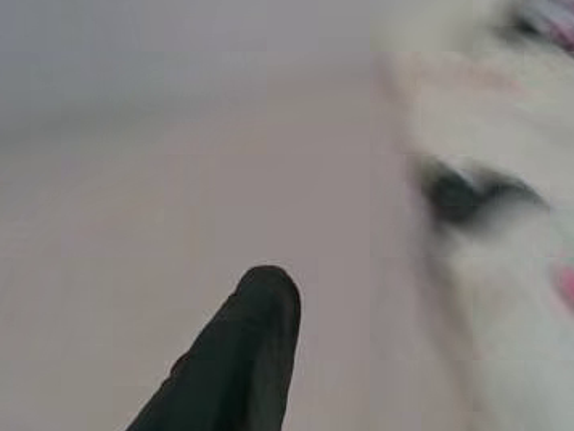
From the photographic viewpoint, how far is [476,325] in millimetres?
450

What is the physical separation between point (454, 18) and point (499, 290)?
556 mm

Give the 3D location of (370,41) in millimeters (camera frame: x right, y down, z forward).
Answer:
(122, -251, 939)

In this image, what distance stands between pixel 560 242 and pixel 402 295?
13.1 centimetres

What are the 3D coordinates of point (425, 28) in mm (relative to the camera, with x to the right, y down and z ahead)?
(185, -250, 861)

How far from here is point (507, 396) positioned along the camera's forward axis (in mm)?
331

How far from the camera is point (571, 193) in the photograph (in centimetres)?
46.7

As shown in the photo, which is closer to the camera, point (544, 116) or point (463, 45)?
point (544, 116)

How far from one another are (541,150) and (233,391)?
0.511 meters

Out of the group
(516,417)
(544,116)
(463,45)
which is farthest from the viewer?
(463,45)

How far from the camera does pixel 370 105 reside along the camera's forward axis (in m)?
0.827

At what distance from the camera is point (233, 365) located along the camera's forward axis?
0.254 ft

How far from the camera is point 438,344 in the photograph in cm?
44.5

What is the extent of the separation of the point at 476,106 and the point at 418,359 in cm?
29.8

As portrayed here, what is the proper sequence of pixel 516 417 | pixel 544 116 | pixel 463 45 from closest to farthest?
1. pixel 516 417
2. pixel 544 116
3. pixel 463 45

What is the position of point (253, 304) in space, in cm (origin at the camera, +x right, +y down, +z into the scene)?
(-0.5, 1.3, 9.5)

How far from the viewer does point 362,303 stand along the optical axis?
0.509 meters

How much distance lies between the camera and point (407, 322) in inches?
18.72

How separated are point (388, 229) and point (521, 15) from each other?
40.5cm

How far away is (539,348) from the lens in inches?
13.50

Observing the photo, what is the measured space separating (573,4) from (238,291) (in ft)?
2.748

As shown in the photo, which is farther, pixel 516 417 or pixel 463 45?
pixel 463 45

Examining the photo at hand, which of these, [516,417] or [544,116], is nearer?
[516,417]
